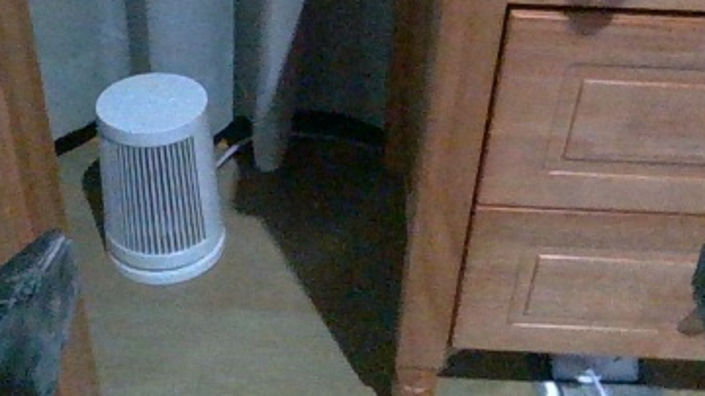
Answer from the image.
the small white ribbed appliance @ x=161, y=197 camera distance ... 812 mm.
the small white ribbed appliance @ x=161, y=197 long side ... 227 mm.
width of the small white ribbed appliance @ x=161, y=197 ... 117 mm.
